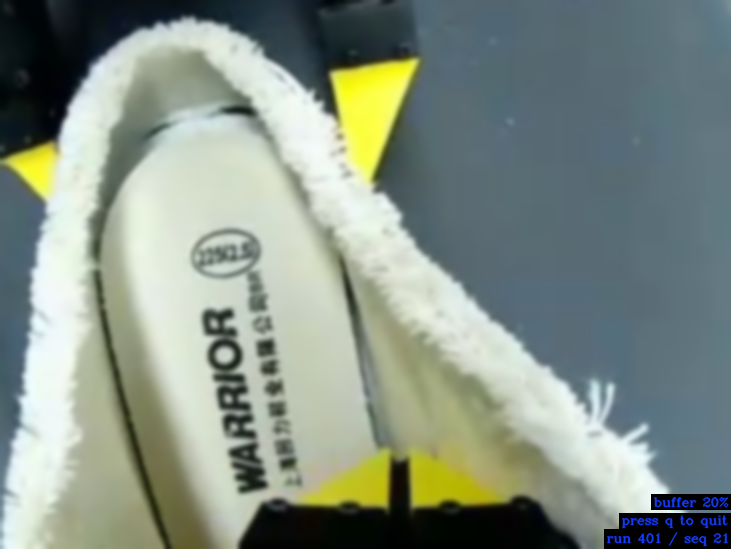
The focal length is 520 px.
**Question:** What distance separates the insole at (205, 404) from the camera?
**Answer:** The camera is 4.7 inches from the insole at (205, 404).

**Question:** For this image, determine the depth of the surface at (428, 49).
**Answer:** Looks like 5.8 inches.

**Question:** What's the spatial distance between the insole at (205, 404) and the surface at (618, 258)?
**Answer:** About 5.1 inches apart.

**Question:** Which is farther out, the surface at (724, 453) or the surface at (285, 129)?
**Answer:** Probably the surface at (724, 453).

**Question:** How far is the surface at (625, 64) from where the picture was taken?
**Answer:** Roughly 5.9 inches from the viewpoint.

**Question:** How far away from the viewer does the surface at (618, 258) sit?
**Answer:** The surface at (618, 258) sits about 5.9 inches away.

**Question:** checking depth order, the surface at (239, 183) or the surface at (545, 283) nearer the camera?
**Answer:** Closer: the surface at (239, 183)

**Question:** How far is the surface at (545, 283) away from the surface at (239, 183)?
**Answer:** Straight line: 3.7 inches.

